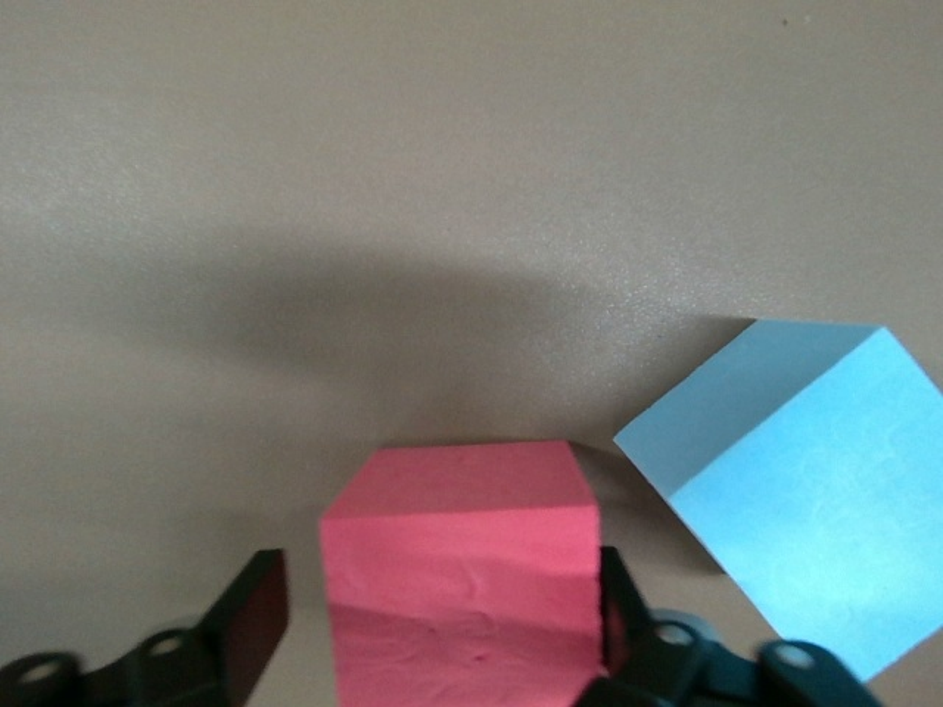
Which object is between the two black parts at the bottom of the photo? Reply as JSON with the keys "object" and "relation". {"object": "pinkish-red block", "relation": "between the two black parts"}
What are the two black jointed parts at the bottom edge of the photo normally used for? They are gripper fingers, used for grasping and holding objects.
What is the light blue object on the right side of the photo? A light blue cube
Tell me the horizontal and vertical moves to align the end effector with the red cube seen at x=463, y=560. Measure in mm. 8 mm right, 20 mm up
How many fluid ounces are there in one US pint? There are 16 US fluid ounces in one US pint.
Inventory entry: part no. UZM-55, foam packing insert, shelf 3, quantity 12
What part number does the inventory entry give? The part number is UZM-55.
